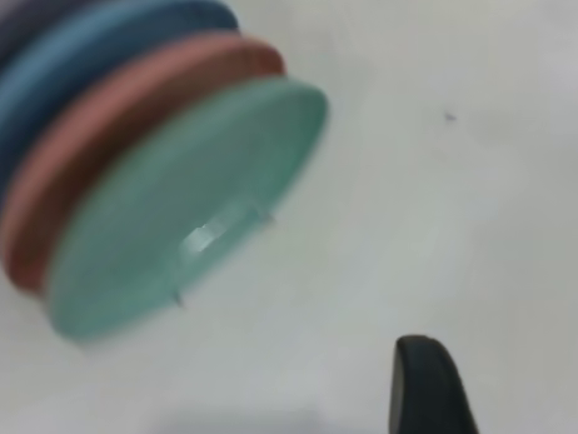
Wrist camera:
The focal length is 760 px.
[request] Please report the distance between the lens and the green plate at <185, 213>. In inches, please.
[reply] 18.7
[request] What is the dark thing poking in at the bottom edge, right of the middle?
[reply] Probably your gripper's finger
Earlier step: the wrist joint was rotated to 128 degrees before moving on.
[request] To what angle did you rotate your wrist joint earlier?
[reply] 128 degrees
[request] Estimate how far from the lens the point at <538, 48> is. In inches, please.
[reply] 22.4
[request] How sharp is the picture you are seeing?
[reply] It is blurry, with soft edges on most things.
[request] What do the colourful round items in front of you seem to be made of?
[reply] Possibly plastic
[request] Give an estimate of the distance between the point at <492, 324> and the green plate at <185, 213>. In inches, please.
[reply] 8.8
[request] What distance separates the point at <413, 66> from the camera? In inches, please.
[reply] 22.2
